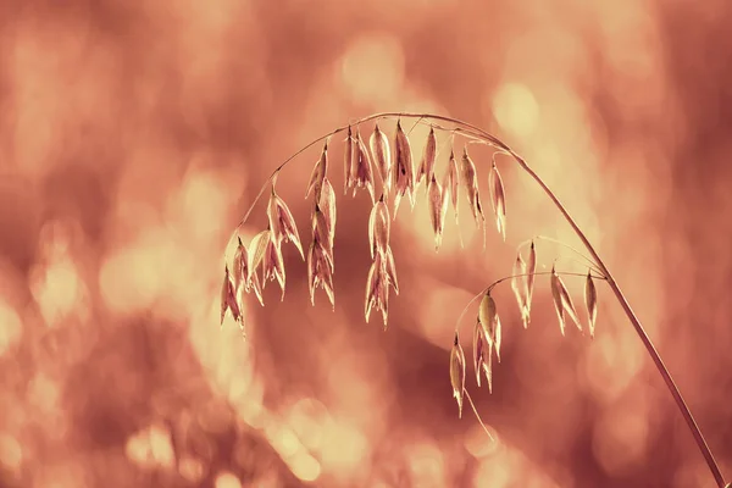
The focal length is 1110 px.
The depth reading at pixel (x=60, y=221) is 0.398 m.
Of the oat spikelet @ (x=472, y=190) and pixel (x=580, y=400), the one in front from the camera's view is the oat spikelet @ (x=472, y=190).
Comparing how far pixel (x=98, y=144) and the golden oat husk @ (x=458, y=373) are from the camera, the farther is pixel (x=98, y=144).
